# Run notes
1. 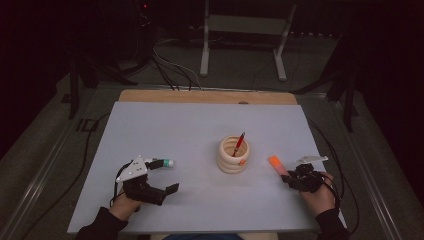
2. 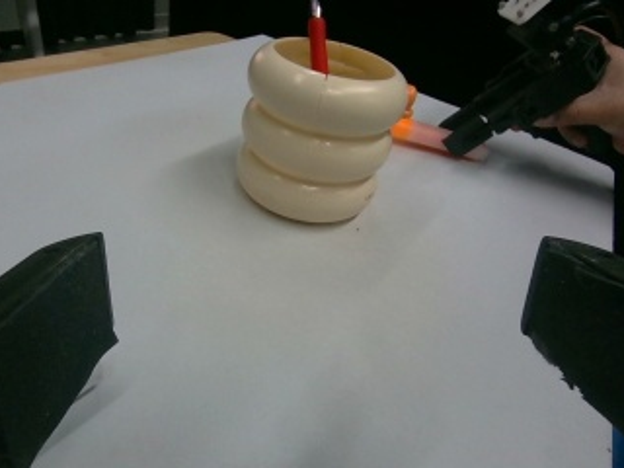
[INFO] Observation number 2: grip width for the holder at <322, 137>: 10 centimeters.
